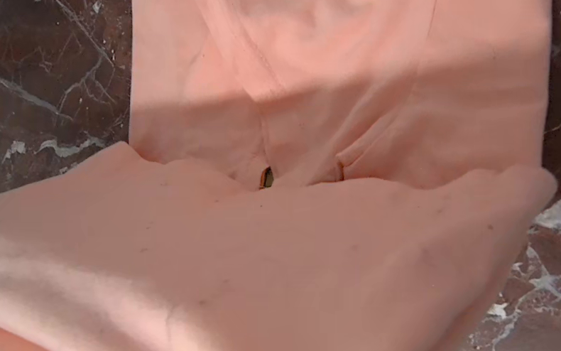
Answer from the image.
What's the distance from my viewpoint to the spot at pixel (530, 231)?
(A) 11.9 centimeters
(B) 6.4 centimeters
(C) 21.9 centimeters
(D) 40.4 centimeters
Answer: (C) 21.9 centimeters
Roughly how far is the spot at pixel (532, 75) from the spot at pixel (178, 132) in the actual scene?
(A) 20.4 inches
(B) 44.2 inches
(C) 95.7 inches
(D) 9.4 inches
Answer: (D) 9.4 inches
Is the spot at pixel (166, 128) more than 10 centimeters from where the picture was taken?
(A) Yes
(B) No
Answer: (A) Yes
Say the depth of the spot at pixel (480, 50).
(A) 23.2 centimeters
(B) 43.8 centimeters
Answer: (A) 23.2 centimeters
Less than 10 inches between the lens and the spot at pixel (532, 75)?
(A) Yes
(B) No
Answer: (A) Yes
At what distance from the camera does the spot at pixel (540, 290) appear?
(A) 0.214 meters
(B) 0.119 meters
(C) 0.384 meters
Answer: (A) 0.214 meters
